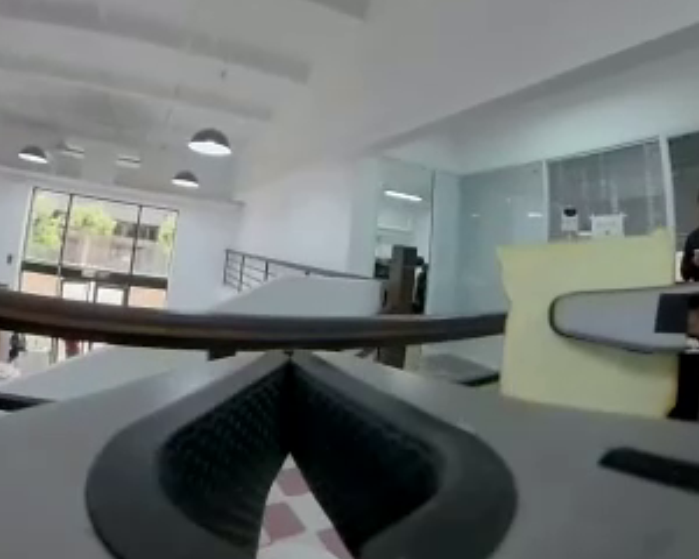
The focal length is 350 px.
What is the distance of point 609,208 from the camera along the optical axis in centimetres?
296.5

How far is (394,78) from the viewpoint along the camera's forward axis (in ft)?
8.585

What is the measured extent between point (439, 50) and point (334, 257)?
2287 mm

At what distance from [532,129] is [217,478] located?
4.087 metres

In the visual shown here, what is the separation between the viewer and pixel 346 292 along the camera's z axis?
2.487 m

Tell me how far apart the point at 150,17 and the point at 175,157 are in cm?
319.6

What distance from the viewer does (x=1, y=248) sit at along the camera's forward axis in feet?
15.211

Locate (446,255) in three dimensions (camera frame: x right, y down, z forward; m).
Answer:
(1.153, -0.266, 4.235)

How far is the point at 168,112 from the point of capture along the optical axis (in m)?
4.585

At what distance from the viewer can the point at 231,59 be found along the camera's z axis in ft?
11.206

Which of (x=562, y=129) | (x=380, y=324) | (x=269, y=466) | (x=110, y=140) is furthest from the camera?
(x=110, y=140)

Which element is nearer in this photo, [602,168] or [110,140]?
[602,168]

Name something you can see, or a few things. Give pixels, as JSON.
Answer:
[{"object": "slice", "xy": [572, 364]}]

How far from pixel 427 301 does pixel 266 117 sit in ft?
11.524

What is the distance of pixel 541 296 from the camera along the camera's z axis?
21.5 centimetres

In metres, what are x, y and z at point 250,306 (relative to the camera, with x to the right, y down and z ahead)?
(-0.614, 0.183, 2.190)

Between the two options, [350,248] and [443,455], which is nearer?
[443,455]

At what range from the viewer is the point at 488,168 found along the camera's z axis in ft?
13.009
